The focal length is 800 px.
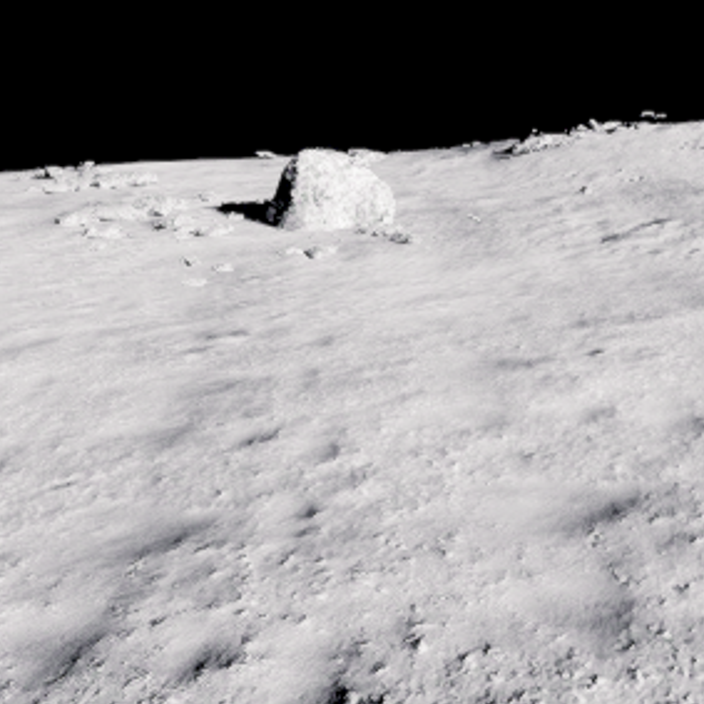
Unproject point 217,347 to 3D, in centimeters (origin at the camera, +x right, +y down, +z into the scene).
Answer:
(-232, -10, 1334)

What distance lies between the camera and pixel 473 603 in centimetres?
648

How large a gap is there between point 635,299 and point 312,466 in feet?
25.8

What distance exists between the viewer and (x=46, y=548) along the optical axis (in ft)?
25.4

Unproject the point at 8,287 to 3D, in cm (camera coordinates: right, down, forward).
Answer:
(-768, -145, 1697)

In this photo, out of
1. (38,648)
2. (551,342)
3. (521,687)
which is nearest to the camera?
(521,687)

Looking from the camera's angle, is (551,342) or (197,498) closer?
(197,498)

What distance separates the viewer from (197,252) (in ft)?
64.1

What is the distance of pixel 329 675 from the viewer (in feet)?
18.9

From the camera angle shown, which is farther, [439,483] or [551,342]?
[551,342]

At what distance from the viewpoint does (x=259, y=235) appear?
21.2 meters

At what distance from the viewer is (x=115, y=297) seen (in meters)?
16.3

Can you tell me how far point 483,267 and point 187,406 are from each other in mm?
8717

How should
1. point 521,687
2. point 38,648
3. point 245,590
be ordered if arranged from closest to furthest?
1. point 521,687
2. point 38,648
3. point 245,590

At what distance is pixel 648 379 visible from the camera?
429 inches

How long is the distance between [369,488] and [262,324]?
642 cm

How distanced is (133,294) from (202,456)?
307 inches

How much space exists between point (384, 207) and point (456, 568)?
638 inches

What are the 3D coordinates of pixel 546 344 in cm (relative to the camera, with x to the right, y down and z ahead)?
(290, -14, 1257)

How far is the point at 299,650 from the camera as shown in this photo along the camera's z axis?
238 inches

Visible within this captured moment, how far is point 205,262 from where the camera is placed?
18680 mm

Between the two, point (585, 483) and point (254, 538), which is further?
point (585, 483)

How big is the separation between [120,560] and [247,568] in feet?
4.14
